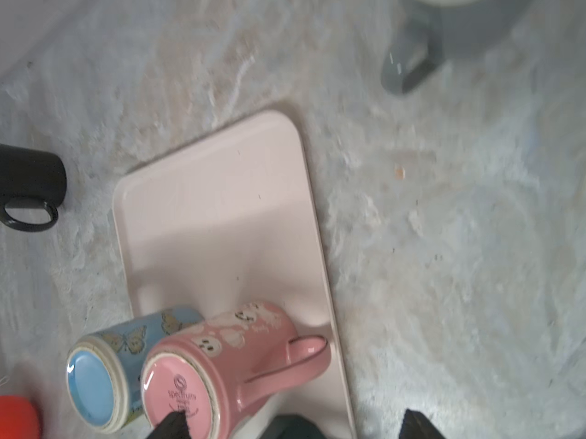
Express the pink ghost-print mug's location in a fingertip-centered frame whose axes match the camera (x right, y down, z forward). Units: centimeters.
-5.2, 2.3, 11.7

